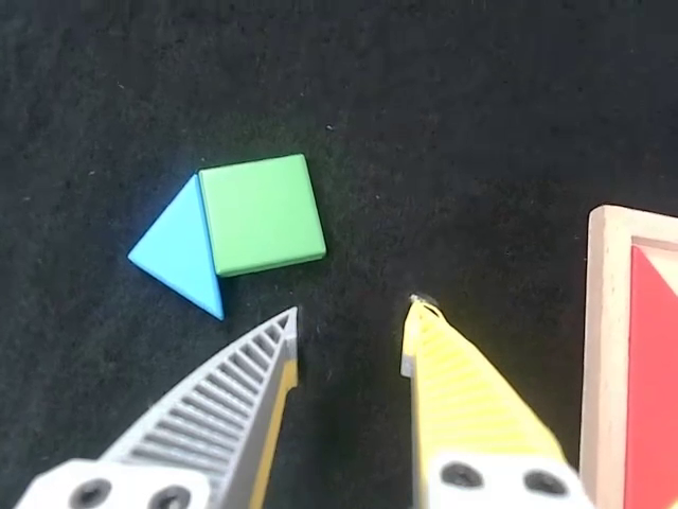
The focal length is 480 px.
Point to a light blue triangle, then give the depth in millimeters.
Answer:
(178,251), 148 millimeters

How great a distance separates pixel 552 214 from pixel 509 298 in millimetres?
36

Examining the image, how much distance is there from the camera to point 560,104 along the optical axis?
18.4 centimetres

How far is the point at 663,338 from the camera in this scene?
161mm

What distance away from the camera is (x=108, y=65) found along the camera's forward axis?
0.550ft

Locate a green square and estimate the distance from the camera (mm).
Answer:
(262,213), 153 mm

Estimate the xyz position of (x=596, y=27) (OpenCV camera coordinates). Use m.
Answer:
(0.108, -0.089, 0.193)

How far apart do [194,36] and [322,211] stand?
7.9cm

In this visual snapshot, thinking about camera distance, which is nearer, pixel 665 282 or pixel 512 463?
pixel 512 463

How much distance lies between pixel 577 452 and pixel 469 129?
0.115m

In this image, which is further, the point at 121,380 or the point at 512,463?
the point at 121,380

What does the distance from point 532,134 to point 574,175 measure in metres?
0.022

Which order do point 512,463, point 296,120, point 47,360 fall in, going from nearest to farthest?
point 512,463 < point 47,360 < point 296,120

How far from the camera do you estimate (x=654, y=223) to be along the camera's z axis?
171 mm

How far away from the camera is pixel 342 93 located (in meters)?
0.176

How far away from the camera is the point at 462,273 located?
0.541ft

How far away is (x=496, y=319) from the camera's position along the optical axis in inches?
6.40

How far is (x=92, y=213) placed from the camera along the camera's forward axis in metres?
0.155

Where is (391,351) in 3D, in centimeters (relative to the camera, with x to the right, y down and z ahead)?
(2.1, 3.4, 15.7)
